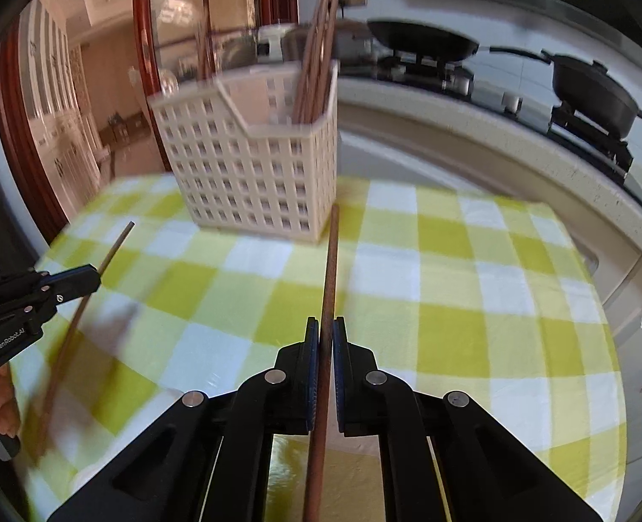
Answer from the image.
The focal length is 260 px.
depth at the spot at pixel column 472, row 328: 170 millimetres
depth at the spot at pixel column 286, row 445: 123 millimetres
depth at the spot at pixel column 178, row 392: 144 millimetres
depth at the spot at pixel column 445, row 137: 365 millimetres
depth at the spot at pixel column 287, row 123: 227 millimetres
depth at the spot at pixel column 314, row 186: 191 millimetres
